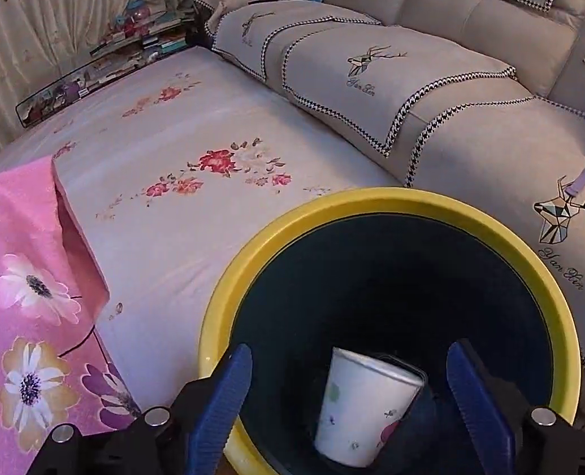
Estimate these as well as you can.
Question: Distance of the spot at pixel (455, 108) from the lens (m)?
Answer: 0.699

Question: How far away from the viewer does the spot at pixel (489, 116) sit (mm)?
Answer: 674

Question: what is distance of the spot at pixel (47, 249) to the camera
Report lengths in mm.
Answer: 235

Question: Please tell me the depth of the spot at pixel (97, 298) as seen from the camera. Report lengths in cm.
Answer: 45.8

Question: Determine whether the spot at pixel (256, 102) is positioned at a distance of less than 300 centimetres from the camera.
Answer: yes

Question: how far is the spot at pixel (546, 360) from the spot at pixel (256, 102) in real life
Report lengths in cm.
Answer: 134.2

